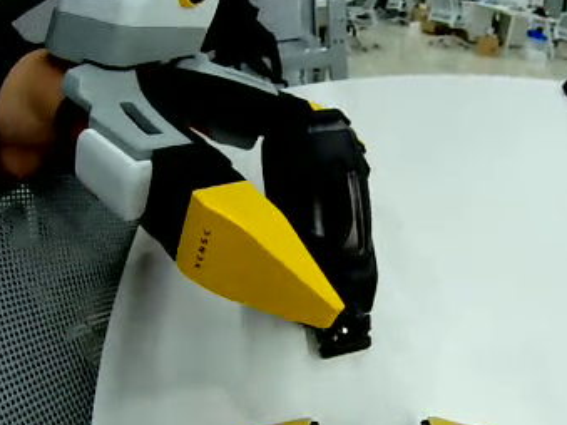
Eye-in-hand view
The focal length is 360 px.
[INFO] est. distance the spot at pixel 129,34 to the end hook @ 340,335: 6.3 inches
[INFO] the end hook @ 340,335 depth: 6.2 inches
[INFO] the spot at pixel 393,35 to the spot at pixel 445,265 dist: 173.1 inches
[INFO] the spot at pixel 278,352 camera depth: 6.5 inches
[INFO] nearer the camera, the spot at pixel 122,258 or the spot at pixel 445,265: the spot at pixel 445,265
